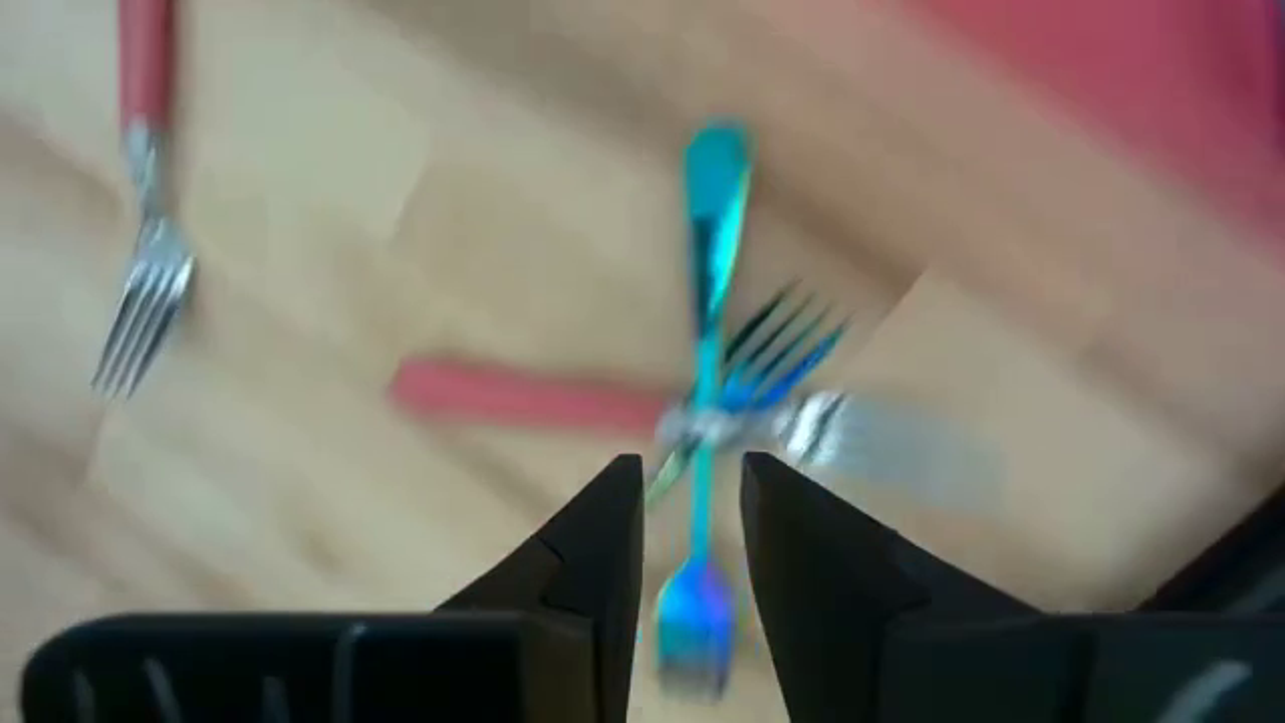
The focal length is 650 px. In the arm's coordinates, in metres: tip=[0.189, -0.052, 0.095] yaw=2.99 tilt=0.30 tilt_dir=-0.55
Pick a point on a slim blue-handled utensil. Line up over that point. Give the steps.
Slim blue-handled utensil: at (693, 605)
Where the gripper would land: (761, 351)
Error right in the image ≈ -0.018 m
Error up in the image ≈ -0.092 m
Image right, in the arm's axes = (cos(yaw), sin(yaw)) = (cos(2.99), sin(2.99)) = (-0.989, 0.151)
Image up, in the arm's axes = (-sin(yaw), cos(yaw)) = (-0.151, -0.989)
Move = error right * image right + error up * image up = -0.018 * (-0.989, 0.151) + (-0.092) * (-0.151, -0.989) = (0.032, 0.088) m
New position = tip + move = (0.189, -0.052) + (0.032, 0.088) = (0.221, 0.036) m
Length of the move = sqrt(0.032^2 + 0.088^2) = 0.094 m
Lined up before the move (within 0.02 m)? 0.094 >= 0.02, so no
